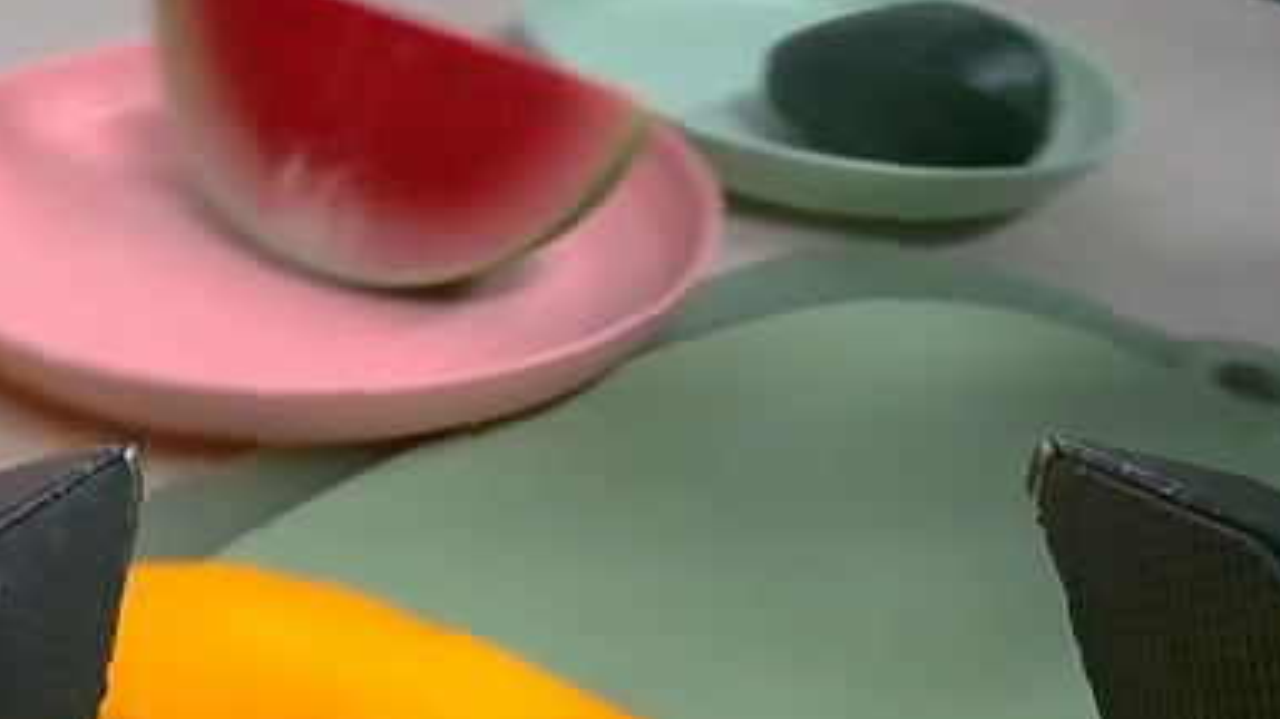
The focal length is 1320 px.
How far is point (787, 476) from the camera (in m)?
0.27
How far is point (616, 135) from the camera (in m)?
0.28
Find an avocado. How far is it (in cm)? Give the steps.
Location: (920, 81)
Edges: (766, 83), (1054, 83)
Apparent size = 1054 − 766 = 288 px
True size ≈ 8.1 cm
Distance from the camera = focal length × true size ÷ apparent size = 1320 × 8.1 ÷ 288 = 37.1 cm
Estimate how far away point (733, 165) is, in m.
0.37
